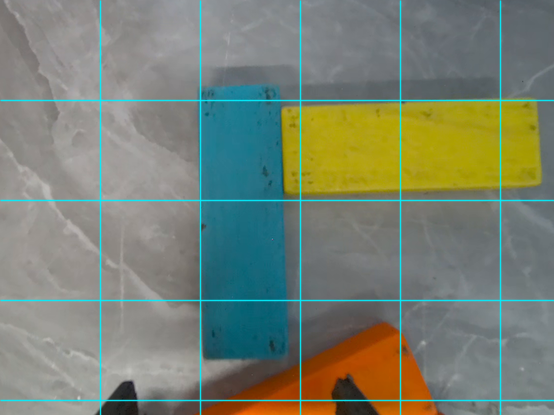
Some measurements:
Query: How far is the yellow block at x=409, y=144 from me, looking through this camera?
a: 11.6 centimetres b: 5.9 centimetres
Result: a
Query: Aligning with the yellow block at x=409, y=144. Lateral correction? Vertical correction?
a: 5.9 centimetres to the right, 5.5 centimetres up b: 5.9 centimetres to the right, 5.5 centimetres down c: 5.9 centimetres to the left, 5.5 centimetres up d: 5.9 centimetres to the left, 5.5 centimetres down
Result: a
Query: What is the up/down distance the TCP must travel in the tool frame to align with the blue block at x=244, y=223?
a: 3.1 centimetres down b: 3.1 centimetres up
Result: b
